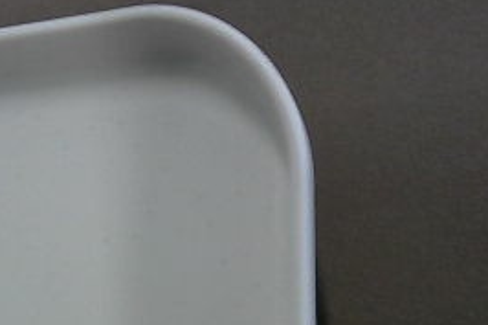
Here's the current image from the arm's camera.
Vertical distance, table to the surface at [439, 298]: 0.000 meters
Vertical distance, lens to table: 0.188 meters
